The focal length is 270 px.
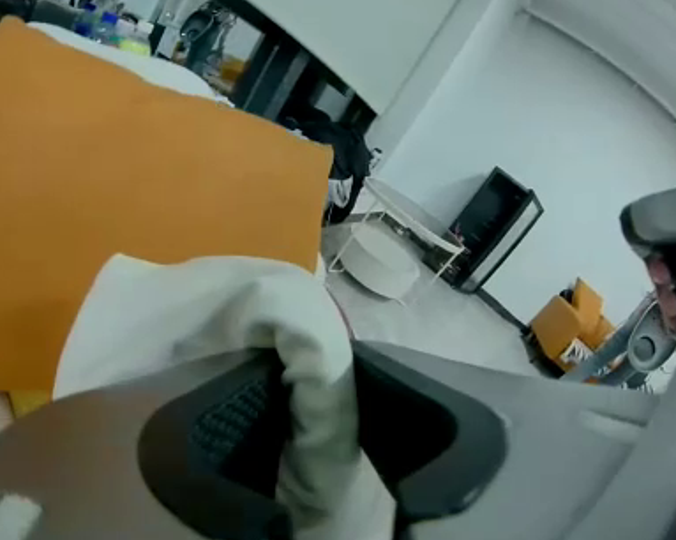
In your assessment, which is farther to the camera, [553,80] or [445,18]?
[553,80]

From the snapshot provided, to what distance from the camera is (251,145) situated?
295 millimetres

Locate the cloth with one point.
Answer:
(207, 318)

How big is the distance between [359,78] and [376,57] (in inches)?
5.97

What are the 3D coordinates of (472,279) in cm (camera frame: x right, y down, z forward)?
(118.2, 11.2, 226.0)

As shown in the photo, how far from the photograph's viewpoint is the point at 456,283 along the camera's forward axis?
7.410 ft

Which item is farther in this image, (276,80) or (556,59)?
(556,59)

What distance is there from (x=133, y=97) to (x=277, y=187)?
204mm

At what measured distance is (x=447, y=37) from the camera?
4.059 ft

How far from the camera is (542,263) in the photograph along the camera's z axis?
2185mm

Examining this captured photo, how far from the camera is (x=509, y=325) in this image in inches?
95.31

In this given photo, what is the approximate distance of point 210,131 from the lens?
25.0 centimetres

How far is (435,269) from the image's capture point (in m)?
2.333

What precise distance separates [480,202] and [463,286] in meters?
0.751

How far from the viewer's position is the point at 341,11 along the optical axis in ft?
2.291

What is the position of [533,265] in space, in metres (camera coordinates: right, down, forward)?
(1.831, 0.019, 2.224)

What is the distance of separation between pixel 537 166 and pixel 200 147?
2702mm

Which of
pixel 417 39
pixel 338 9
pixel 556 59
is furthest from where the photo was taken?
pixel 556 59

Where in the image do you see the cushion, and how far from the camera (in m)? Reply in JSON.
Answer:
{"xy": [119, 195], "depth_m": 0.194}
